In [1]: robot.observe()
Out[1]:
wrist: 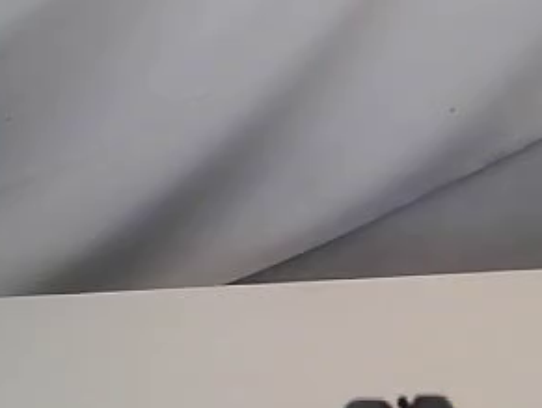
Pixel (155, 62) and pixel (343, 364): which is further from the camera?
pixel (155, 62)
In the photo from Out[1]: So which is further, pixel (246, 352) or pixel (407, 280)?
pixel (407, 280)
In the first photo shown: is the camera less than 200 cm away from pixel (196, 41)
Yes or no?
yes
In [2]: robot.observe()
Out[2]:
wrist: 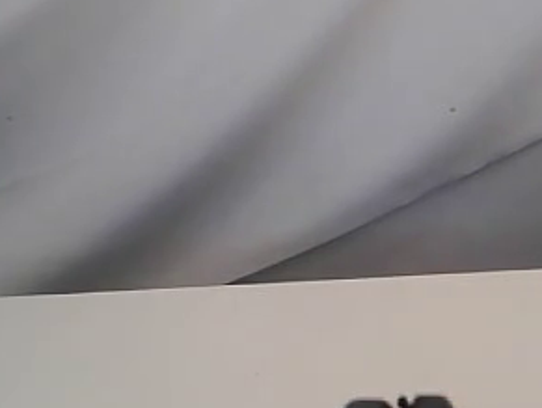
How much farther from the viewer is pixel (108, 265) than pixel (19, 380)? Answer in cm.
42 cm
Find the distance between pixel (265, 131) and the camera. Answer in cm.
98 cm
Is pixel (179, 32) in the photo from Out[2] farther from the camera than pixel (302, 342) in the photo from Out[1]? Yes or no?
yes
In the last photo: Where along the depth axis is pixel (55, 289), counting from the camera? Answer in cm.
104 cm
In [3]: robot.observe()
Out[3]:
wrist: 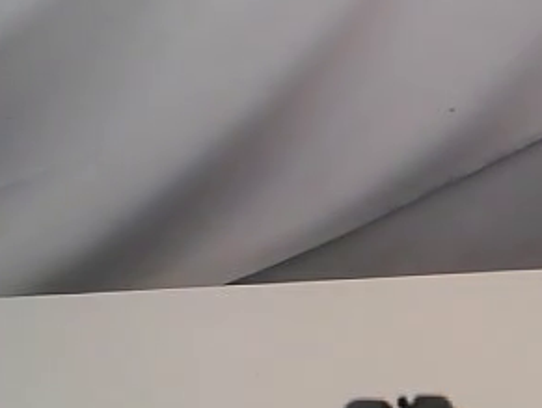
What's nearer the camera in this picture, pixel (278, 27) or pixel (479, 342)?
pixel (479, 342)
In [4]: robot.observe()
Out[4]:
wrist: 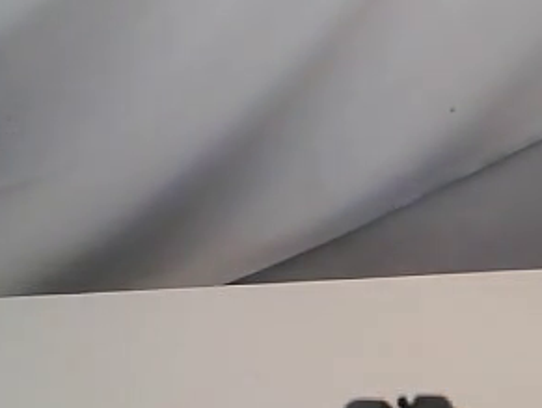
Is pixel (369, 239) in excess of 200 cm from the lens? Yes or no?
no
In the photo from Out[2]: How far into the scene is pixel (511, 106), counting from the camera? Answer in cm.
99 cm
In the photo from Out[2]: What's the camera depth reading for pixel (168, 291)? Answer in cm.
74 cm
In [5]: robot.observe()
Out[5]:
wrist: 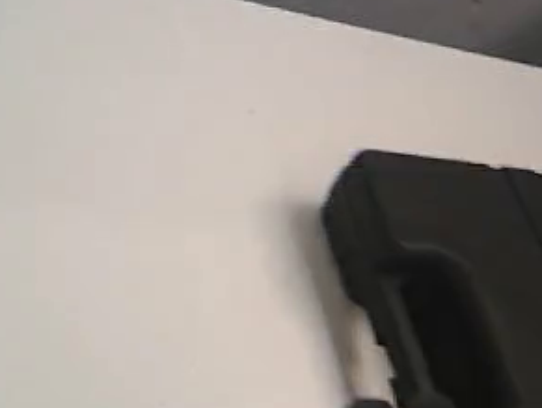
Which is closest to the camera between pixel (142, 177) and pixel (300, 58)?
pixel (142, 177)
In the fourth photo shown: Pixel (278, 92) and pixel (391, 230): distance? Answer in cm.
21 cm
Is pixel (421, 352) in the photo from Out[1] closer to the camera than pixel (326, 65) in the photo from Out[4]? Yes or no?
yes
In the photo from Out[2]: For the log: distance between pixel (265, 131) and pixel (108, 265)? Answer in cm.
23 cm
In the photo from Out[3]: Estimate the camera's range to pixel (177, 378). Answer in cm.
60 cm
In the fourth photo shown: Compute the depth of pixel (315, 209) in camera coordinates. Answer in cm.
102 cm
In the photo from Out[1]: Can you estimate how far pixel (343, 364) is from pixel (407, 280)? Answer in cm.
15 cm
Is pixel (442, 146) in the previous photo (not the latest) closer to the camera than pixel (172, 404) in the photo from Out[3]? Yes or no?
no
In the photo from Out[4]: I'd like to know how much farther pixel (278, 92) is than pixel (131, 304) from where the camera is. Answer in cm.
24 cm
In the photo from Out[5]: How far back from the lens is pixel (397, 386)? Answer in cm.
47 cm
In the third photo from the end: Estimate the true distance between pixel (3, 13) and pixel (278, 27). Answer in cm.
25 cm
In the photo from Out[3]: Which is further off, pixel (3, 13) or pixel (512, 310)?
pixel (3, 13)
